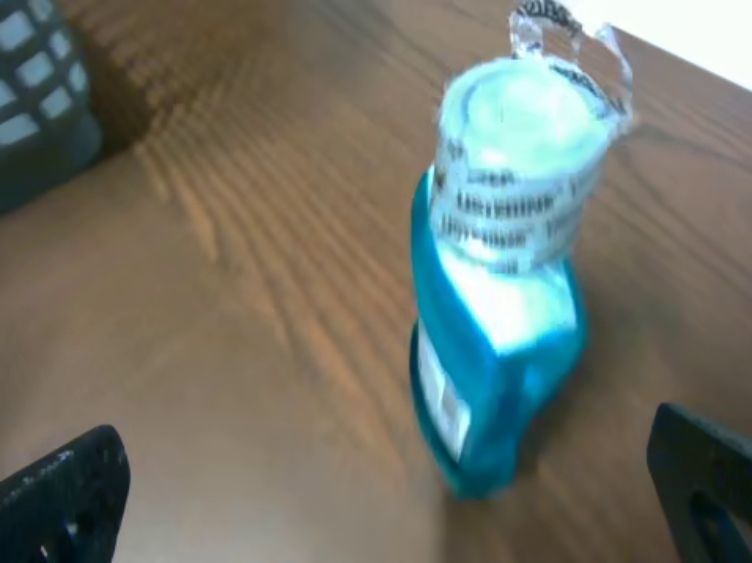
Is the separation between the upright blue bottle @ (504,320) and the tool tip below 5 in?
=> Yes.
